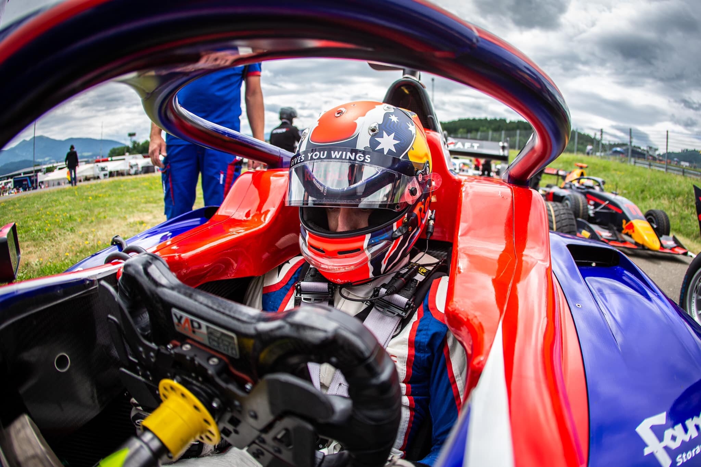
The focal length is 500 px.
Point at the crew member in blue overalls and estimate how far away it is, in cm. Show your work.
Pixel: (200, 158)
Opposite edges: (167, 217), (250, 64)
Size in pixels = √((250 - 167)² + (217 - 64)²) = 174 px
Real size ≈ 100.0 cm
Depth = focal length · real size / size in pixels = 500 · 100.0 / 174 = 287.4 cm
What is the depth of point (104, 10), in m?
0.67
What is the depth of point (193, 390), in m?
0.91
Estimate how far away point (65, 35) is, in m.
0.68
